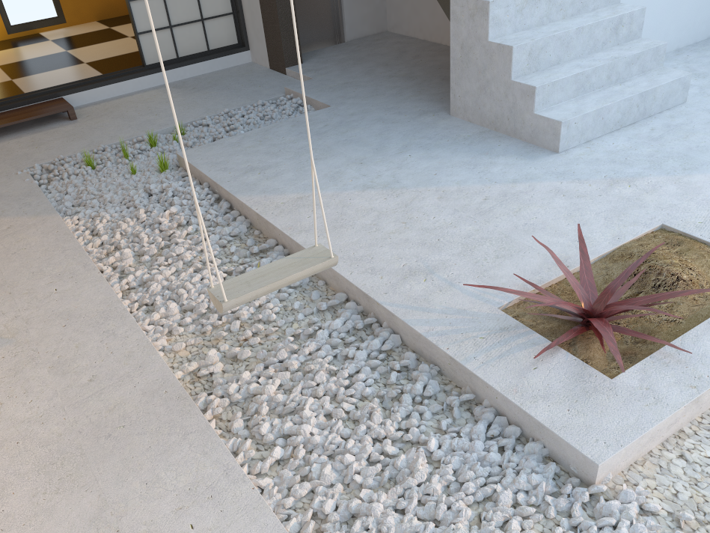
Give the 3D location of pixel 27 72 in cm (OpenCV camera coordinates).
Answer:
(-301, -177, 624)

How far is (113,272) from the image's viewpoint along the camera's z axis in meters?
3.31

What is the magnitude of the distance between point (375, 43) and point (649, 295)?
455cm

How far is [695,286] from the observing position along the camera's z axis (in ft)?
8.51

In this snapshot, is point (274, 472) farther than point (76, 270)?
No

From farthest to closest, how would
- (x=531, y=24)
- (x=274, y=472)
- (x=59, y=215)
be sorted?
1. (x=531, y=24)
2. (x=59, y=215)
3. (x=274, y=472)

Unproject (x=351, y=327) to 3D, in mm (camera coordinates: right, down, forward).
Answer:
(-15, 252, 2717)

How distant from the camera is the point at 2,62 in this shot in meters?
6.69

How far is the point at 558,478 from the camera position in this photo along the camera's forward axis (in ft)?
6.54

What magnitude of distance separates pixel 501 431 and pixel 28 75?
575cm

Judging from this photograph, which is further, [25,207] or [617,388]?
[25,207]

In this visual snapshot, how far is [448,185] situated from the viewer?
3.59 m

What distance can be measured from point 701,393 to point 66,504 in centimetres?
205

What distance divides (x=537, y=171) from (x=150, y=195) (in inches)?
89.5

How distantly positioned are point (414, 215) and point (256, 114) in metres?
2.18

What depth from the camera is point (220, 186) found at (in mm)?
3851

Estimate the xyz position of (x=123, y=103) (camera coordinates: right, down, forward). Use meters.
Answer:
(-1.92, -1.34, 5.61)

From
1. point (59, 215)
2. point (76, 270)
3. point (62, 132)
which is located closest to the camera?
point (76, 270)

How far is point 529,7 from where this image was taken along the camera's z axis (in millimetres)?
4065

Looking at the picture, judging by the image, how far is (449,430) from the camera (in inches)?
85.7

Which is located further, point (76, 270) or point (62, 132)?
point (62, 132)

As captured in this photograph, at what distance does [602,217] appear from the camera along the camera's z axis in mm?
3141

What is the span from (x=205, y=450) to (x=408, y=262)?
1.25m
